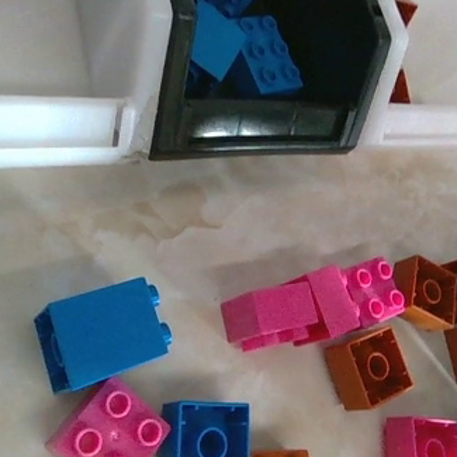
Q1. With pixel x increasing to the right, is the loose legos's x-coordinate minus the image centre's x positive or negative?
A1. positive

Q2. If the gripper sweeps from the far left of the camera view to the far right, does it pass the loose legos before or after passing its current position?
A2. after

